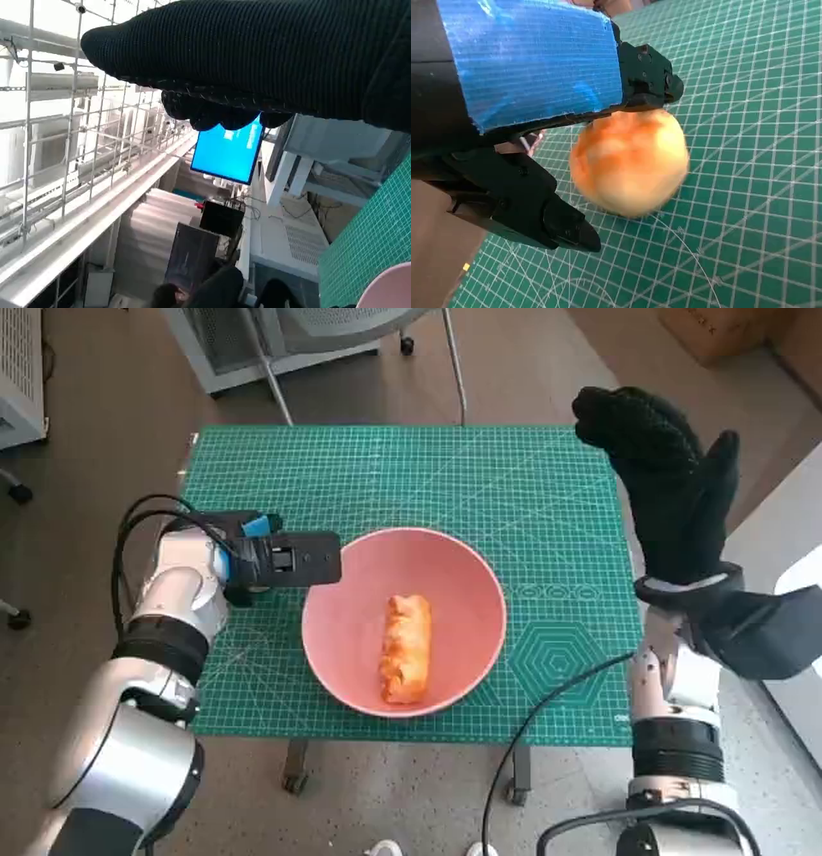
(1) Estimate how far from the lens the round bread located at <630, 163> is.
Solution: around 13.5 cm
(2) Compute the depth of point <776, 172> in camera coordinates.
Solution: around 13.4 cm
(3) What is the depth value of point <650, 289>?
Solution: around 13.4 cm
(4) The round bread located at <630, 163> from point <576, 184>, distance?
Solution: around 4.0 cm
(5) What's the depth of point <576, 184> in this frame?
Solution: around 15.5 cm
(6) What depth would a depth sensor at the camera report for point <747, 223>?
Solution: around 12.8 cm
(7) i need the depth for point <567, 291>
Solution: around 15.7 cm
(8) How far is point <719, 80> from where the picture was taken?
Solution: around 19.0 cm
